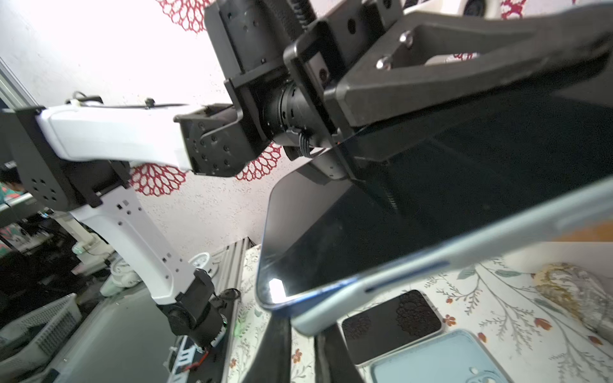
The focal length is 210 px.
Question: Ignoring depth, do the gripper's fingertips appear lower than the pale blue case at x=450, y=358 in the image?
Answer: no

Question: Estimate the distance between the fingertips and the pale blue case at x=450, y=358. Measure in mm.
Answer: 323 mm

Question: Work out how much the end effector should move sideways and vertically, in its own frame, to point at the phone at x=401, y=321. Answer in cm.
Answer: right: 15.4 cm, down: 24.5 cm

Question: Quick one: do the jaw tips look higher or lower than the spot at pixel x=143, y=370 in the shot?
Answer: higher

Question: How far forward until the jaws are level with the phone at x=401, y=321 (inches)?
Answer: 6.2 in

